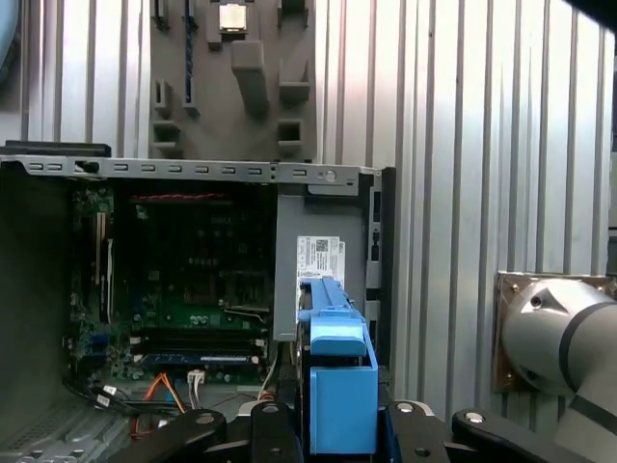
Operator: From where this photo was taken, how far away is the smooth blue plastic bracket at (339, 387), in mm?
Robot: Depth: 117 mm.
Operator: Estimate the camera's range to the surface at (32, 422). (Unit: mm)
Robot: Roughly 394 mm from the viewpoint.
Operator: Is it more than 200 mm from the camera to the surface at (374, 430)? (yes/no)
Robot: no
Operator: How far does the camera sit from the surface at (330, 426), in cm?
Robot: That's 11.6 cm.
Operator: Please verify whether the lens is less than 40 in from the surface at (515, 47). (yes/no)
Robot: yes
